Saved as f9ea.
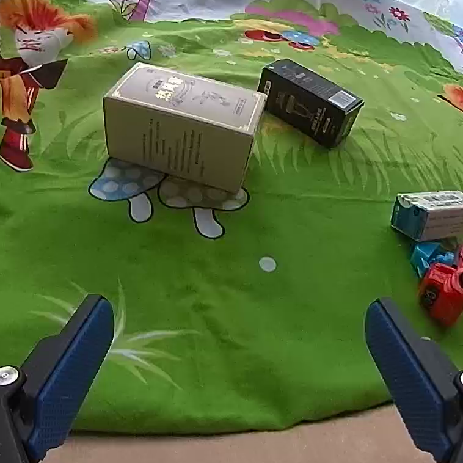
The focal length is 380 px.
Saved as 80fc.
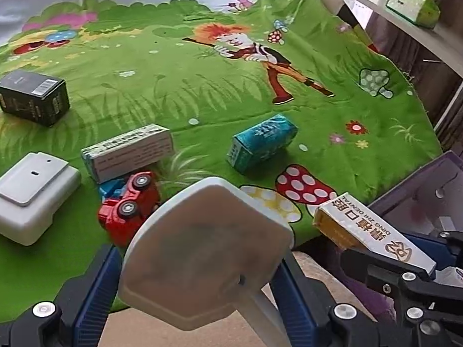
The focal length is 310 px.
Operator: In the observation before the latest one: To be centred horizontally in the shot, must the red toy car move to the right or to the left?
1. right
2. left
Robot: 2. left
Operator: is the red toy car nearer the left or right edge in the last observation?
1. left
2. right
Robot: 1. left
